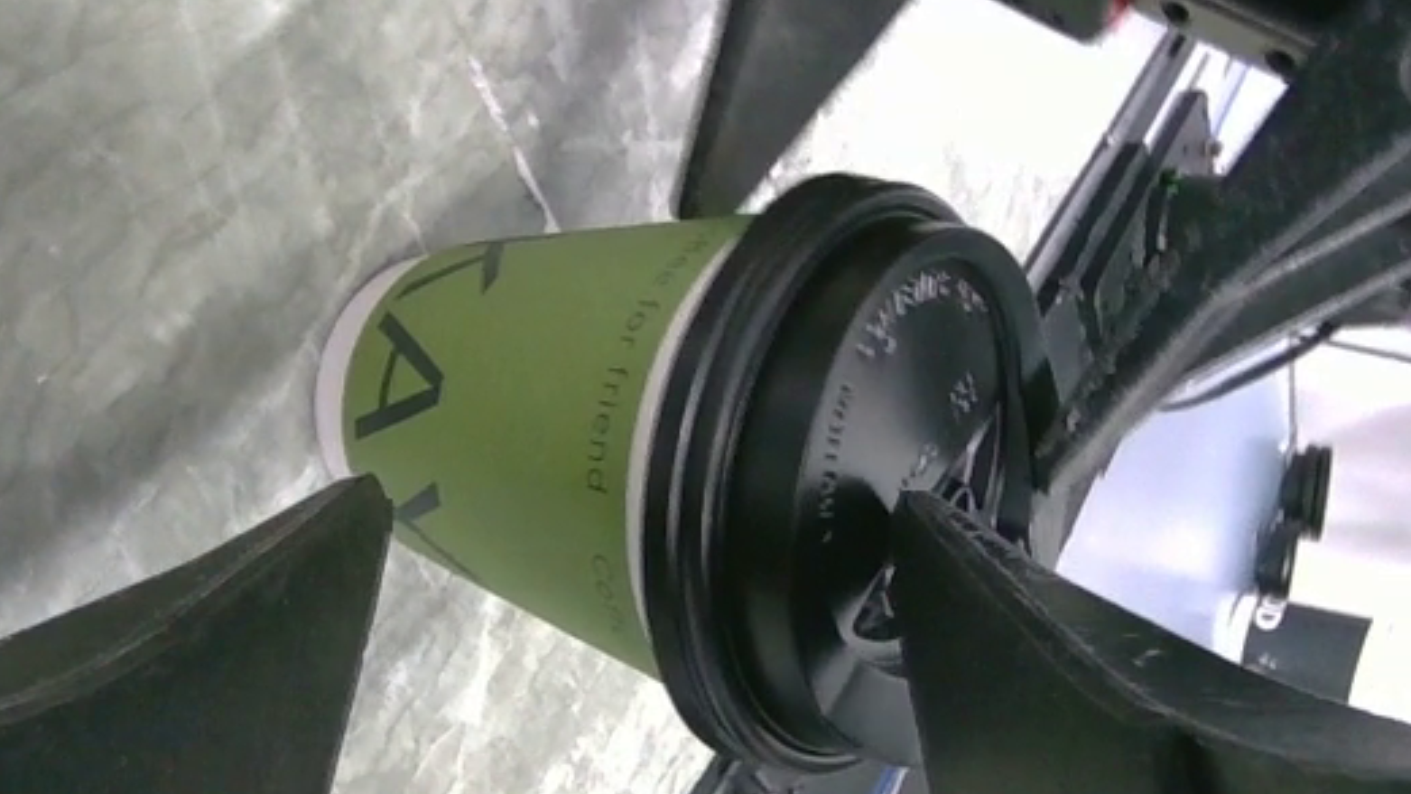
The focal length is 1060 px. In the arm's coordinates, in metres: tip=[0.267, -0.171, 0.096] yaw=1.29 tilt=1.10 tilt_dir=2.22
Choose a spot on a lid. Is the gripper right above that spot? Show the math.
Lid: at (857, 491)
Spot straight below the gripper: (634, 512)
Offset right in the picture ≈ 0.009 m
Offset up in the picture ≈ 0.006 m
Picture right, in the arm's axes = (cos(yaw), sin(yaw)) = (cos(1.29), sin(1.29)) = (0.277, 0.961)
Picture up, in the arm's axes = (-sin(yaw), cos(yaw)) = (-0.961, 0.277)
Move = offset right * picture right + offset up * picture up = 0.009 * (0.277, 0.961) + 0.006 * (-0.961, 0.277) = (-0.003, 0.010) m
Target = tip + move = (0.267, -0.171) + (-0.003, 0.010) = (0.264, -0.161) m
Length of the move = sqrt((-0.003)^2 + 0.010^2) = 0.010 m
Lined up (within 0.02 m)? 0.010 < 0.02, so yes
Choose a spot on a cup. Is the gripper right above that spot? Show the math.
Cup: at (548, 445)
Spot straight below the gripper: (634, 512)
Offset right in the picture ≈ -0.006 m
Offset up in the picture ≈ 0.009 m
Picture right, in the arm's axes = (cos(yaw), sin(yaw)) = (cos(1.29), sin(1.29)) = (0.277, 0.961)
Picture up, in the arm's axes = (-sin(yaw), cos(yaw)) = (-0.961, 0.277)
Move = offset right * picture right + offset up * picture up = -0.006 * (0.277, 0.961) + 0.009 * (-0.961, 0.277) = (-0.010, -0.003) m
Target = tip + move = (0.267, -0.171) + (-0.010, -0.003) = (0.257, -0.174) m
Length of the move = sqrt((-0.010)^2 + (-0.003)^2) = 0.010 m
Lined up (within 0.02 m)? 0.010 < 0.02, so yes
